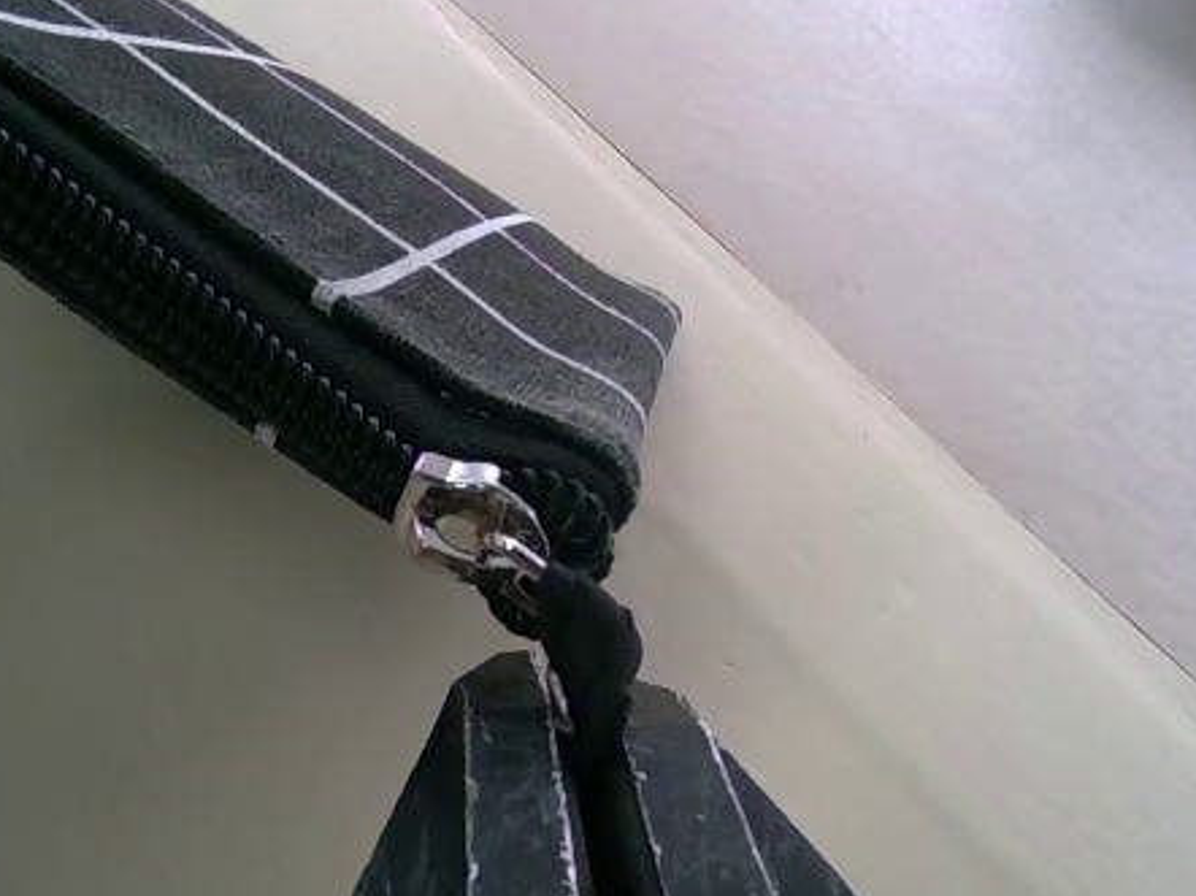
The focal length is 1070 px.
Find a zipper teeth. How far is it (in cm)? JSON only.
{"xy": [79, 250], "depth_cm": 8.7}
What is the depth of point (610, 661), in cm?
8.3
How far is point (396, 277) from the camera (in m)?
0.105
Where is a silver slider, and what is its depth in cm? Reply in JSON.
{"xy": [461, 515], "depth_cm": 8.9}
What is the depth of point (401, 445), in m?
0.088
